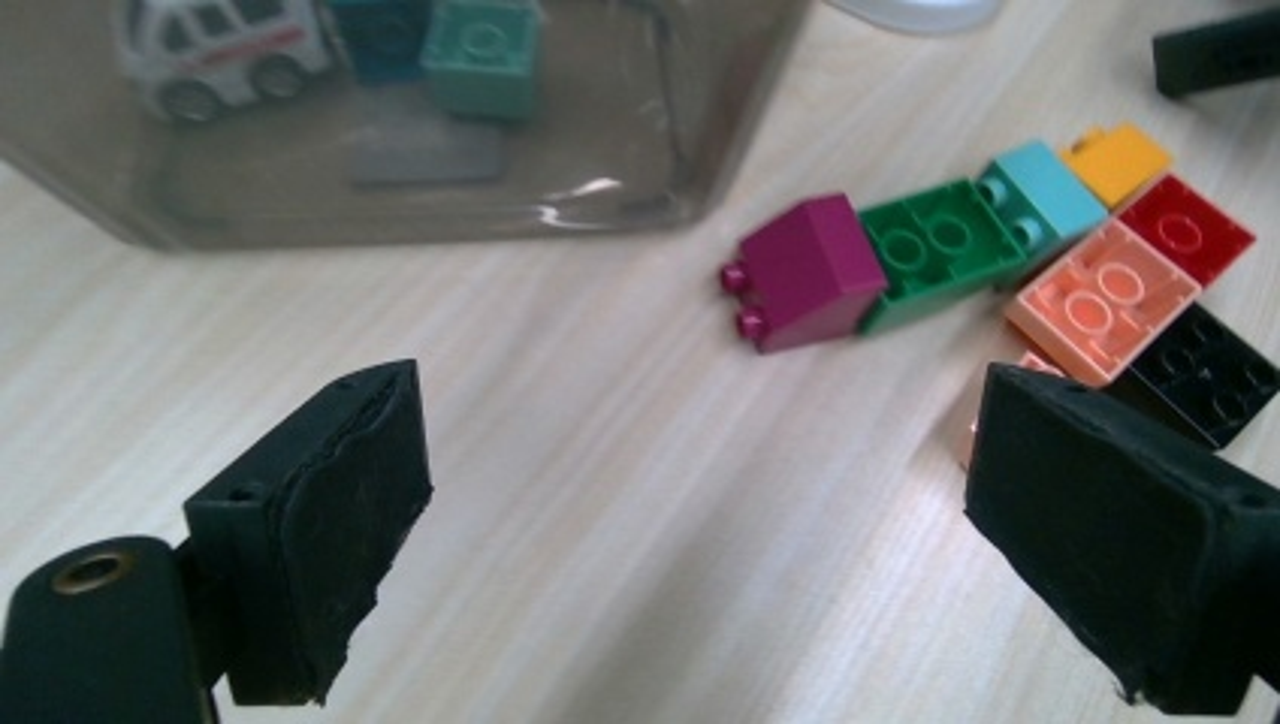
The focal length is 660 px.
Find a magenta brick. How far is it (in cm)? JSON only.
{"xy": [810, 269], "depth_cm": 17.8}
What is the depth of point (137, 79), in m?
0.171
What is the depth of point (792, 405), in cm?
19.1
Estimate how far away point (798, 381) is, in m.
0.194
